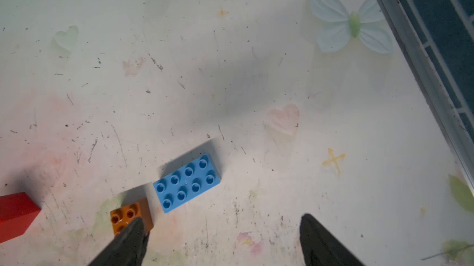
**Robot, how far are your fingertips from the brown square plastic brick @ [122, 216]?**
14.7 cm

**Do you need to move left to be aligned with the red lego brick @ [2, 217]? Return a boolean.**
true

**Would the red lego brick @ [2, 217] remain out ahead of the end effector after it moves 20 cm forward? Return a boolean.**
false

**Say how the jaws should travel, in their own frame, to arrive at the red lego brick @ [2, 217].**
21.8 cm left / 8.0 cm down / 6.1 cm forward

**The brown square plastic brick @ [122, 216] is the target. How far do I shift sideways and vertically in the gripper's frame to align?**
10.0 cm left / 8.5 cm down

